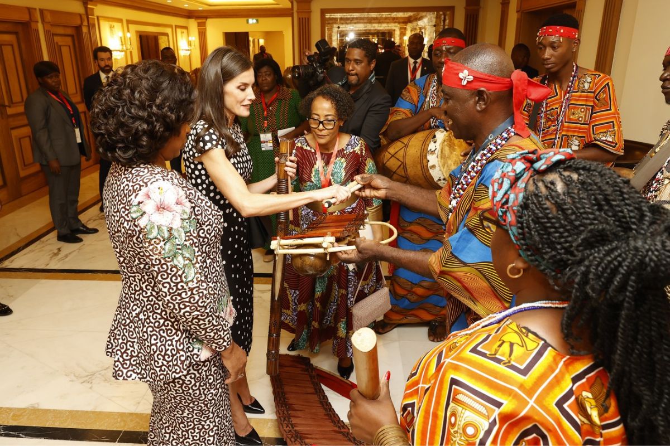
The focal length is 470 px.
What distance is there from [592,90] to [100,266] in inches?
174

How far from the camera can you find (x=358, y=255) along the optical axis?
6.42ft

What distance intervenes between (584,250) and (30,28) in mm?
8580

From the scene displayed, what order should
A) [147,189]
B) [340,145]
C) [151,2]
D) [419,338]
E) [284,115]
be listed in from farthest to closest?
1. [151,2]
2. [284,115]
3. [419,338]
4. [340,145]
5. [147,189]

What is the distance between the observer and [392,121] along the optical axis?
3508 millimetres

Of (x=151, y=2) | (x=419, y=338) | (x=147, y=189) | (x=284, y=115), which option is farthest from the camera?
(x=151, y=2)

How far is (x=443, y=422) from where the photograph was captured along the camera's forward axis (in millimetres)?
937

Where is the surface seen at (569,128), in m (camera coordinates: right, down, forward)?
(1.55, -0.63, 3.12)

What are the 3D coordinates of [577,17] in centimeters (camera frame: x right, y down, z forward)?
(286, -244, 559)

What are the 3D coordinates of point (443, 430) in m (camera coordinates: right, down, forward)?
(0.22, 0.41, 0.94)

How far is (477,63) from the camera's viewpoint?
1722 millimetres

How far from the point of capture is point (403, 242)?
3.54 m

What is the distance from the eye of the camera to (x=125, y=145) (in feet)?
4.63

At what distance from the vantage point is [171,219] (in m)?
1.37

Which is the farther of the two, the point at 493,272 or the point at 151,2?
the point at 151,2

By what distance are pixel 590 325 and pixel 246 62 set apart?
74.1 inches

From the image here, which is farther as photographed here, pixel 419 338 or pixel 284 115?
pixel 284 115

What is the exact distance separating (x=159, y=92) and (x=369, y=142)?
2.36 metres

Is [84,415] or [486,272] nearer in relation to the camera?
[486,272]

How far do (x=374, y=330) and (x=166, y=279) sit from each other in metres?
2.25

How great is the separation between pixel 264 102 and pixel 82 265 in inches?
93.9

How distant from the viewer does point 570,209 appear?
83 cm

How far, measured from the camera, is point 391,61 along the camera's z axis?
23.1 ft
